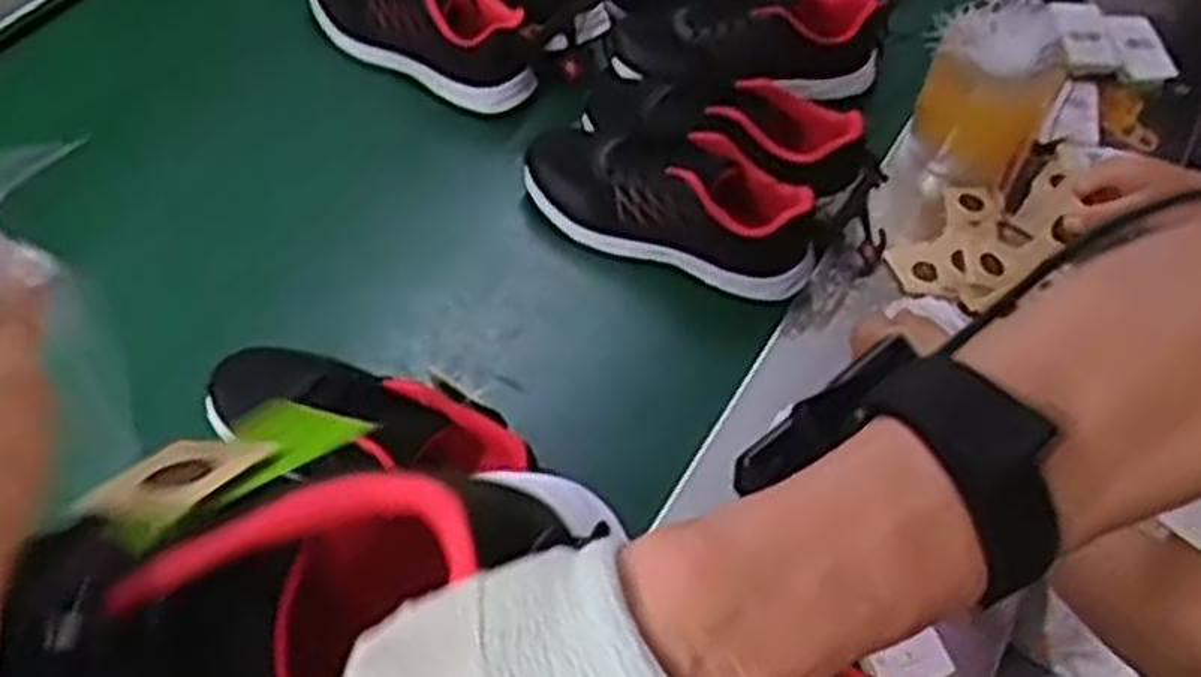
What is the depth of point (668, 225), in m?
0.923
